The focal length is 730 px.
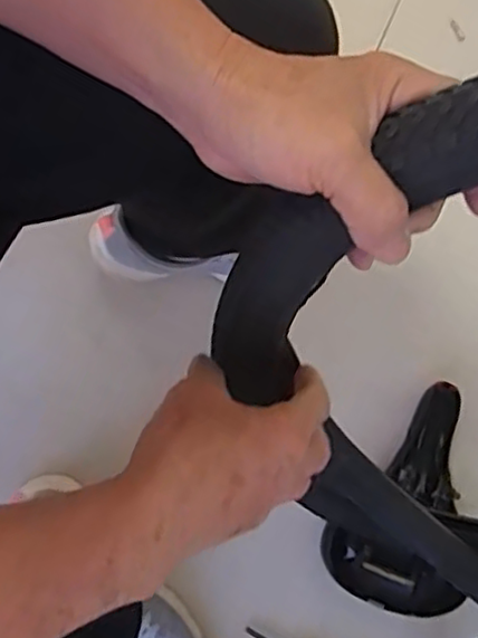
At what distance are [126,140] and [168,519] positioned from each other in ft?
0.757

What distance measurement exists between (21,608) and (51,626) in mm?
19

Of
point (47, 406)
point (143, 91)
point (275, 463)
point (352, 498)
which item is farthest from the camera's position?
point (47, 406)

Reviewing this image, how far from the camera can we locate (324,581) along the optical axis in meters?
0.824

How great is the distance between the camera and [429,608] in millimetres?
796

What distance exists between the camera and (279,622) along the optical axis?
2.661 ft

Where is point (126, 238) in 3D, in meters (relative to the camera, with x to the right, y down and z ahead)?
(-0.120, -0.086, 0.769)

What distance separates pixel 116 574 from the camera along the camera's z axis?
0.326 metres

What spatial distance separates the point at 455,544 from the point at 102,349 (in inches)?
19.92

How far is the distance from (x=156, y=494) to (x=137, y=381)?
0.589 m

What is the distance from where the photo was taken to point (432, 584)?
0.785m

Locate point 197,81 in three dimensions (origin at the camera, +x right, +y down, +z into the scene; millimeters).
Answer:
(-18, -103, 310)

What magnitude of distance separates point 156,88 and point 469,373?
64.9 cm

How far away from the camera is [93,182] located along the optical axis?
1.459ft

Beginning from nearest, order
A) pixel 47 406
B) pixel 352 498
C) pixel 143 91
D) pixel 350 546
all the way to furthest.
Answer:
pixel 143 91 → pixel 352 498 → pixel 350 546 → pixel 47 406

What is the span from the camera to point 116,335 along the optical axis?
935mm

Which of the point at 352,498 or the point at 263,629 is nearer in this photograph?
the point at 352,498

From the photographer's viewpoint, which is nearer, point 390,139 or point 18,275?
point 390,139

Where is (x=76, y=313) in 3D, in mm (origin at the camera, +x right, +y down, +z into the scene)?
(-208, -8, 930)

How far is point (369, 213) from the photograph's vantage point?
0.301 meters

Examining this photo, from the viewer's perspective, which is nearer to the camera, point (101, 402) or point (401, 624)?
point (401, 624)

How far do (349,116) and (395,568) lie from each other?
0.612 metres

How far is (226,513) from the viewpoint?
1.219 ft
